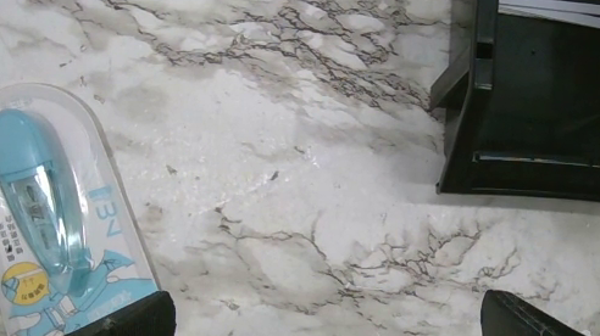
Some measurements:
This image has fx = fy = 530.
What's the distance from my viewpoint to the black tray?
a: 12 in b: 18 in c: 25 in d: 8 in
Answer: a
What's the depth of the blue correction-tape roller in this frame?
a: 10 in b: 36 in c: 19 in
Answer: a
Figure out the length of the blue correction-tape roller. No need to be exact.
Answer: 4 in
